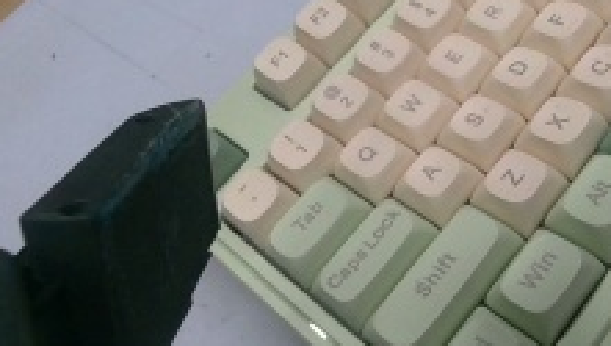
Point (358,26) is less than 0.4 m from camera, true? Return a boolean.
true
Okay, how far behind point (167,178) does point (360,247) sit, in m? Number only.
0.055
If you stretched a string from point (485,142) straight to point (606,78), how long would it be, in m? Number only.
0.034
Is the camera more than 0.3 m away from point (485,142)? Return a boolean.
false
how far point (305,92) from point (167,178)
Use m. Number only.
0.099
Can you tell me which is farther away, point (305,92) or point (546,197)?
point (305,92)
What is the depth value of point (606,78), in m? Number only.
0.141
